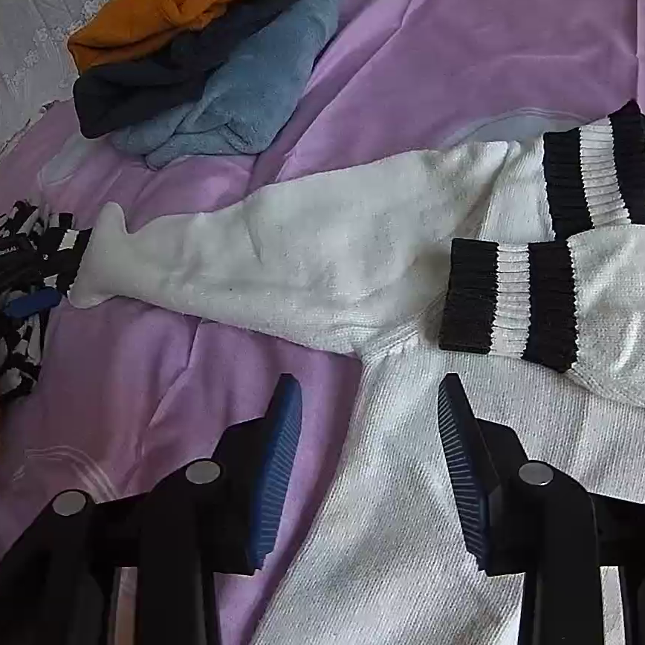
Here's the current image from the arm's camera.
Of the purple bedsheet at x=444, y=48 and the striped cuff at x=510, y=296, the more distant from the viewpoint is the purple bedsheet.
The physical width of the striped cuff at x=510, y=296 comes out to 62 millimetres.
In the real scene, the striped cuff at x=510, y=296 and the purple bedsheet at x=444, y=48 are separated by 287 millimetres, point to point.
